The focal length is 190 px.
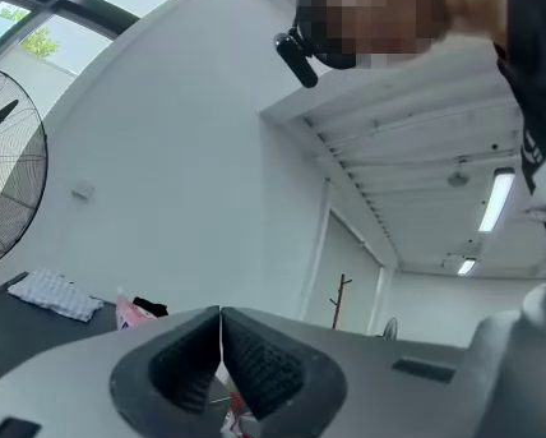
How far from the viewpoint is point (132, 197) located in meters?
0.894

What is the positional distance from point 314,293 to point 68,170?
2.650 meters

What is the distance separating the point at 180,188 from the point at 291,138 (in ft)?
4.437

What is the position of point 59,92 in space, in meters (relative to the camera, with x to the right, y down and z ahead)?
(-1.511, -0.965, 0.682)

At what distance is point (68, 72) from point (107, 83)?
64.3cm

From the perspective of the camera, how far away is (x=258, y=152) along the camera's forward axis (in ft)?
5.367

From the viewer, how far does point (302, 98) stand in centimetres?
140.7

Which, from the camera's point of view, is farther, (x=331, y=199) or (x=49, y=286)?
(x=331, y=199)

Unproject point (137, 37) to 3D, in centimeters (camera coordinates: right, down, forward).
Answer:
(-88.9, -134.6, 82.3)

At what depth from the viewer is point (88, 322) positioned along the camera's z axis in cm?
36.5

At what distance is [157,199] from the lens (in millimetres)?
1010

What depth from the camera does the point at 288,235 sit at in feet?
6.292

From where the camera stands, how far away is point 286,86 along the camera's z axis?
1.454m

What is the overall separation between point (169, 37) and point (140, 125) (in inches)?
34.68

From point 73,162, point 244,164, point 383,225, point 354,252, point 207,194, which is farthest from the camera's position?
point 383,225

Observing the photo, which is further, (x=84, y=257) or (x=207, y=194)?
(x=207, y=194)

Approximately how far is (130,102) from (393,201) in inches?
140.04

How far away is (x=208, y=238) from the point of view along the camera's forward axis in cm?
127.3

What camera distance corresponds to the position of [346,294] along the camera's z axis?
10.491 ft

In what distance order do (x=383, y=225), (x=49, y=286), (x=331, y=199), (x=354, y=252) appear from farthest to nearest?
(x=383, y=225) > (x=354, y=252) > (x=331, y=199) > (x=49, y=286)

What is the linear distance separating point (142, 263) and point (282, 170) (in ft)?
4.792

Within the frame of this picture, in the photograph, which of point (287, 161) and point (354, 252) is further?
point (354, 252)

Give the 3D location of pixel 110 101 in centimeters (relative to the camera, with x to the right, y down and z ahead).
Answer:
(-93.1, -72.1, 76.0)
